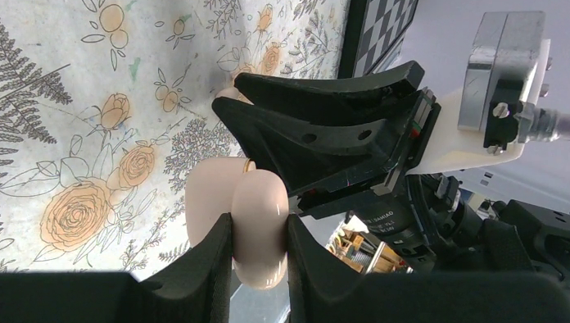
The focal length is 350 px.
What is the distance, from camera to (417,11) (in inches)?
27.95

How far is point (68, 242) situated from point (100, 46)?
0.102m

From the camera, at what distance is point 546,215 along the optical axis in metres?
0.238

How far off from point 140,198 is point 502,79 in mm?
197

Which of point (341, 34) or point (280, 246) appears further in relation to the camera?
point (341, 34)

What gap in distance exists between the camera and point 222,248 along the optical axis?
0.336 ft

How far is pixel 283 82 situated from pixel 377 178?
0.095 m

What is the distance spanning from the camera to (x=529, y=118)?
13.2 cm

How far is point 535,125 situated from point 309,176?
0.114 metres

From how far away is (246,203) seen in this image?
13.0cm

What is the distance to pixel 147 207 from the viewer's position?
0.225m

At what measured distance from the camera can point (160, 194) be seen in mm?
231

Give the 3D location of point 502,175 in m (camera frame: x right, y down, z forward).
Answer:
(0.439, 0.030, 0.730)

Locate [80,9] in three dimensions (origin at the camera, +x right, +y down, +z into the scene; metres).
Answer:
(-0.083, -0.062, 0.139)

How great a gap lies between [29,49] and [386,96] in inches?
6.81

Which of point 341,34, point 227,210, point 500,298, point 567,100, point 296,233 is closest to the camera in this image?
point 500,298

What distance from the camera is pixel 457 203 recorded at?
0.221 m

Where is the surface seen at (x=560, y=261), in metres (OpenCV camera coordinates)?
(0.166, 0.060, 0.216)

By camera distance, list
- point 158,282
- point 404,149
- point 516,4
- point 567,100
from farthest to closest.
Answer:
1. point 567,100
2. point 516,4
3. point 404,149
4. point 158,282

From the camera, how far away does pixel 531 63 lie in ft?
0.439

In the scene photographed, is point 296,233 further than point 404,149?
No

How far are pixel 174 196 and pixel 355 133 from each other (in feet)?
0.453

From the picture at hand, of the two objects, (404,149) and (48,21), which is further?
(404,149)
